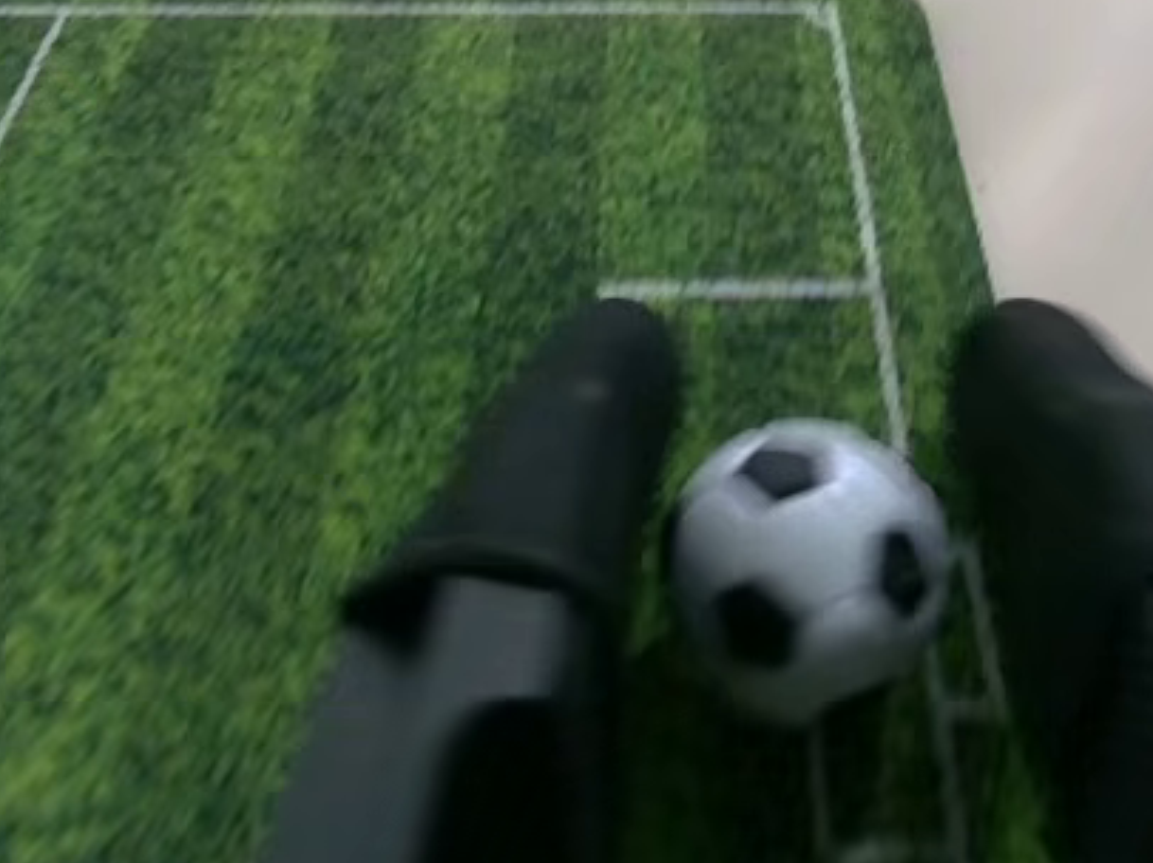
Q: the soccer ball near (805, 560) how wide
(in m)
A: 0.021
